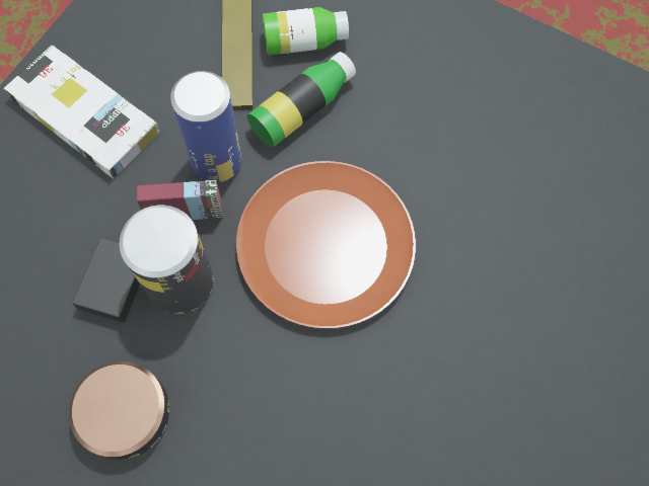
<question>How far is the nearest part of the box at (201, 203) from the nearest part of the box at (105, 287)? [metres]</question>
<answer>0.035 m</answer>
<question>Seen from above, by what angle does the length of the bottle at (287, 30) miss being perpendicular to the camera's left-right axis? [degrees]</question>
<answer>78°</answer>
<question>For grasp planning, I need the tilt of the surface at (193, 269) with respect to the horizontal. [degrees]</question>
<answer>90°</answer>
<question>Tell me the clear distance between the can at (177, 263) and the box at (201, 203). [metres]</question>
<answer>0.034 m</answer>
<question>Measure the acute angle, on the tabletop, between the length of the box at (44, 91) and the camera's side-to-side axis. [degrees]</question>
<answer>38°</answer>
